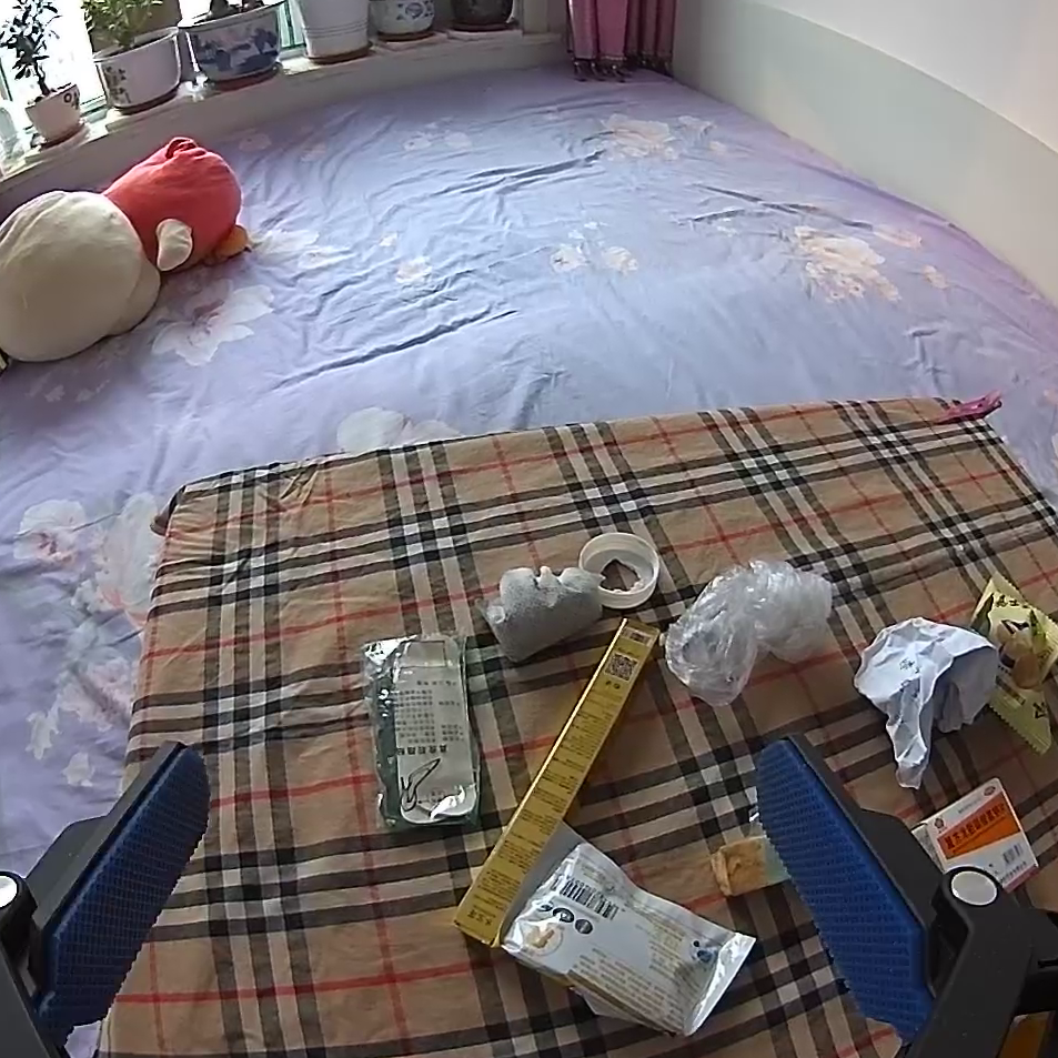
Looking at this image, is the plush toy placed to the right or the left of the silver pouch?
Left
Taking the plaid cloth near column 822, row 479 as reference, does the plush toy lie to the right or left of it in the picture?
Left
Relative to the foil packet, is the plush toy farther from or closer to the camera?
Farther
